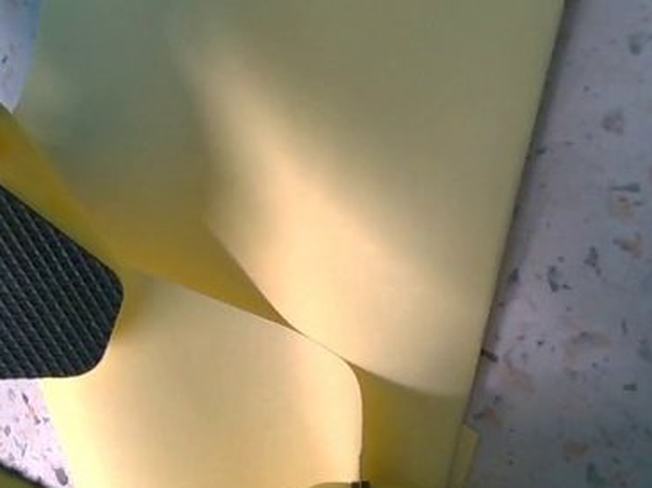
Tell me which of the surface at x=89, y=9 and the surface at x=68, y=357 is more distant from the lens.
=> the surface at x=89, y=9
Tell me the distance from the viewpoint to the surface at x=141, y=447. (Unit: cm)
=> 11.8 centimetres
Would you say the surface at x=310, y=175 sits under 4 centimetres away from the camera?
=> no
Please tell me the depth of the surface at x=453, y=408 as seen from the camera. (Unit: cm)
=> 8.6 centimetres
What's the range from the camera to the surface at x=122, y=357 (cm)?
=> 11.9 centimetres
What is the depth value of the surface at x=385, y=246 (cm)?
=> 9.0 centimetres
If you measured straight from the surface at x=310, y=175 to the surface at x=89, y=9 with a ruler, what would you get (cm)?
=> 5.4 centimetres
